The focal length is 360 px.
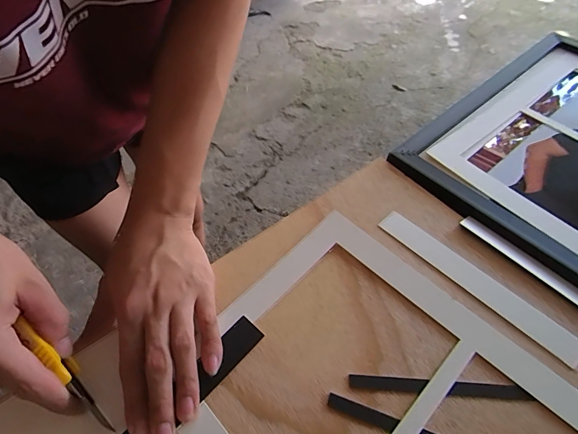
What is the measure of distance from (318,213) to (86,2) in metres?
0.255

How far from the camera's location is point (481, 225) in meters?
0.352

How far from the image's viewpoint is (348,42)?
201.4 centimetres

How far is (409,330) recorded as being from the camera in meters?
0.295

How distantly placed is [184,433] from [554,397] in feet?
0.855

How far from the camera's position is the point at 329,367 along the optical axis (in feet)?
0.901

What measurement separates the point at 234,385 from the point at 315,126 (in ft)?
4.669

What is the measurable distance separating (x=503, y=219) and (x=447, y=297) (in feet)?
0.349

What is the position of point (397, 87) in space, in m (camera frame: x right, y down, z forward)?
(0.517, -0.624, 1.776)

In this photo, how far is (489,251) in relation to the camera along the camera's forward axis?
336 mm

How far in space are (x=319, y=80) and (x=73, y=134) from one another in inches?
63.49

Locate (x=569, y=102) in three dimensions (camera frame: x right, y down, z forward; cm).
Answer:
(34.4, -14.1, 47.3)

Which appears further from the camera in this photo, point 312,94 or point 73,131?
point 312,94

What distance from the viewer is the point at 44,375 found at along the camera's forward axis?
0.216 metres

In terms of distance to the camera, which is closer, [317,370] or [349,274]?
[317,370]

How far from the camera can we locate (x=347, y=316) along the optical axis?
0.979 ft

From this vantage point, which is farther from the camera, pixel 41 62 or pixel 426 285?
pixel 426 285

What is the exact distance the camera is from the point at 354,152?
147.8 centimetres

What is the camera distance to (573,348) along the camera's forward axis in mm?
289

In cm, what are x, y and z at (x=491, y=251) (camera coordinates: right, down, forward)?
(17.9, 3.1, 33.6)

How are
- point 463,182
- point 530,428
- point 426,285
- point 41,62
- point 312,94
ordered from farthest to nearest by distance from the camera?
1. point 312,94
2. point 463,182
3. point 426,285
4. point 530,428
5. point 41,62

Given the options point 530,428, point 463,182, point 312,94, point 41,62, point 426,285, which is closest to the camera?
point 41,62

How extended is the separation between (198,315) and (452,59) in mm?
2094
